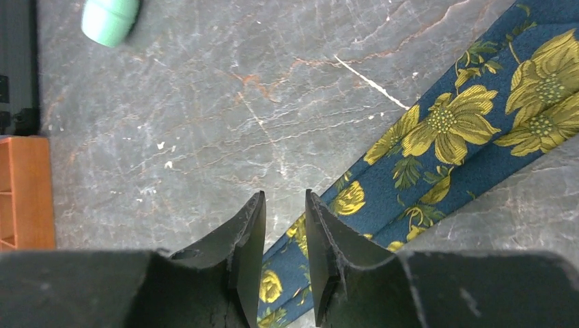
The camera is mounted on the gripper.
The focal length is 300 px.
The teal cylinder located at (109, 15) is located 293mm from the end effector's fingertips.
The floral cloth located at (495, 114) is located 109mm from the end effector's fingertips.
